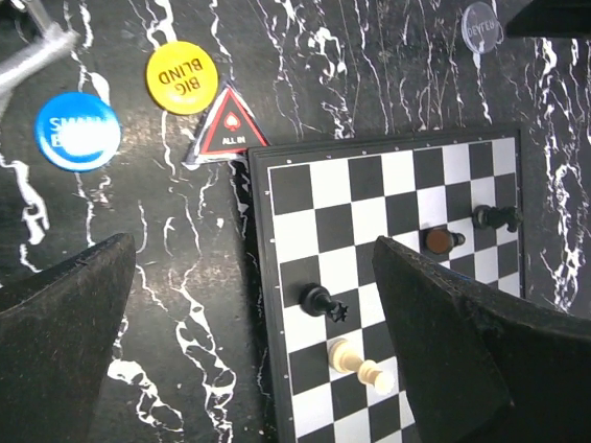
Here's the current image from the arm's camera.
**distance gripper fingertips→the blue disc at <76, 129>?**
16.7 centimetres

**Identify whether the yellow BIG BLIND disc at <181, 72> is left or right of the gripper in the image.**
left

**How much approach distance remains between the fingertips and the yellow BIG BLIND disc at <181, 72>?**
16.5 centimetres

